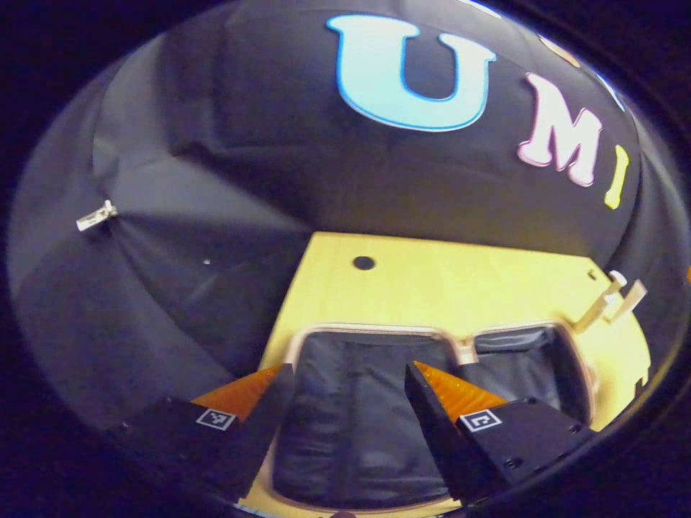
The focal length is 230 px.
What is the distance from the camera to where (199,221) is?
43.9 cm

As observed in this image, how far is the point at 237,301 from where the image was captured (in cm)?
58.1

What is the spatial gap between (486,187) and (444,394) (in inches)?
20.22

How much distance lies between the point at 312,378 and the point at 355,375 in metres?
0.05

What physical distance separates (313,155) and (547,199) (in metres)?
0.60

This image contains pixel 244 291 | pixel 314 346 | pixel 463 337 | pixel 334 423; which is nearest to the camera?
pixel 334 423

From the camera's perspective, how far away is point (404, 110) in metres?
0.31

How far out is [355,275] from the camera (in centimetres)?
51.4

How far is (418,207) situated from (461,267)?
0.20 m

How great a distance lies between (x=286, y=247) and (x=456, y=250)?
475mm

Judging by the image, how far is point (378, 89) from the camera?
28.3 cm

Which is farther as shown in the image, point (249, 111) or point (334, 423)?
point (249, 111)

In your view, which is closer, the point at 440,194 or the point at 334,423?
the point at 334,423

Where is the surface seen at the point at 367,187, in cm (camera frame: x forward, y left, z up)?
(48.1, -4.6, 17.5)

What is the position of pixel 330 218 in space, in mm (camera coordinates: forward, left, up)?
(576, 38, 115)

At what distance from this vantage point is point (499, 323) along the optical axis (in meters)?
0.37

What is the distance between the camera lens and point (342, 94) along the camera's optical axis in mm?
297

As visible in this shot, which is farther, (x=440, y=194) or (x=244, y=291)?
(x=244, y=291)

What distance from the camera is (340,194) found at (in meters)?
0.51

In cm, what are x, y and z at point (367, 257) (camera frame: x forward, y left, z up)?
(56.5, -5.3, 0.3)

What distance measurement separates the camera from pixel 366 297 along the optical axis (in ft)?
1.49

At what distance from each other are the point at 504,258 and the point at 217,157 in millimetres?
777

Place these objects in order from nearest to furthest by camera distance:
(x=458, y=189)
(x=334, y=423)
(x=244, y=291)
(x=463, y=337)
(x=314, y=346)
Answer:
(x=334, y=423), (x=314, y=346), (x=463, y=337), (x=458, y=189), (x=244, y=291)
